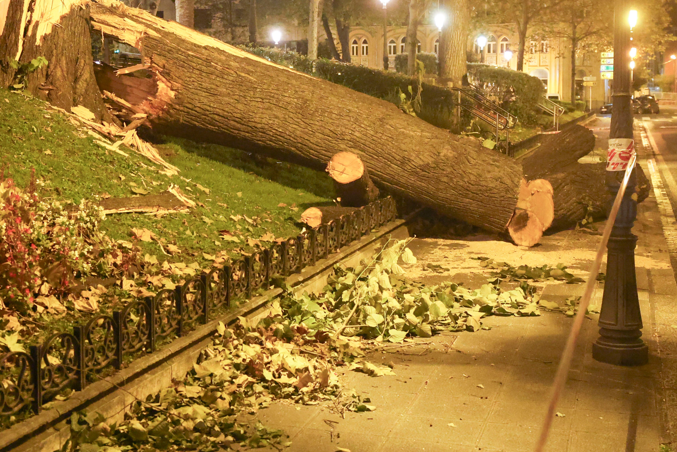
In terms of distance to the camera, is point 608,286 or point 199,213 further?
point 199,213

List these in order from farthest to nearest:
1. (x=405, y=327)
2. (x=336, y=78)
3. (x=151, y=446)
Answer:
(x=336, y=78)
(x=405, y=327)
(x=151, y=446)

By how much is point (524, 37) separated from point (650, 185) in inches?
1243

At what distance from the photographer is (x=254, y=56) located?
12.4m

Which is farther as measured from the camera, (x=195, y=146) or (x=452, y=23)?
(x=452, y=23)

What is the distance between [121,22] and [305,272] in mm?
4764

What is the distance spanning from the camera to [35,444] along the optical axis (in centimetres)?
446

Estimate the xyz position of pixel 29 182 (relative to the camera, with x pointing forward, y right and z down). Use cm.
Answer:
(770, -274, -39)

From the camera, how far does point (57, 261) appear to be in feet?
21.0

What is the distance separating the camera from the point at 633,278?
7181 mm

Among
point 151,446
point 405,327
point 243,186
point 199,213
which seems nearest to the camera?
point 151,446

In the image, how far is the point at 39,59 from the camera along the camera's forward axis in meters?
10.4

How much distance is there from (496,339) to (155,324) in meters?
3.19

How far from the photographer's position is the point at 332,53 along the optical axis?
5967 cm

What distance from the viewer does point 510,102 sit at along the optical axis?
3156 cm

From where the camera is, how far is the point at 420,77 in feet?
74.8

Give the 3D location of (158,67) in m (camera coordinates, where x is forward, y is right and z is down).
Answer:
(11.06, -2.31, -2.02)

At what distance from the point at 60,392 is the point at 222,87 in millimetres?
6843

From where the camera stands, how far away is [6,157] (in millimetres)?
8296

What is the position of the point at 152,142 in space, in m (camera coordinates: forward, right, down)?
(11.87, -2.54, -1.14)

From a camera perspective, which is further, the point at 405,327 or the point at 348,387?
the point at 405,327

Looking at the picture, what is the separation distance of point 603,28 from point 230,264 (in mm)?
55222

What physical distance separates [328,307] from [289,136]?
3.62m
